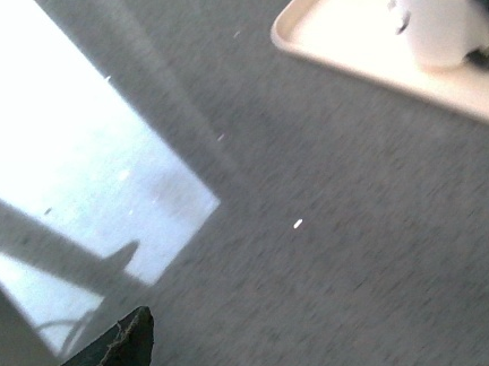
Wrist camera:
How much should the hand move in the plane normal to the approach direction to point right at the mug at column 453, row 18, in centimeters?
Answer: right by 9.8 centimeters and up by 3.5 centimeters
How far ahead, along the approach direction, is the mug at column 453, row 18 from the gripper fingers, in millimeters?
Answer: ~276 millimeters
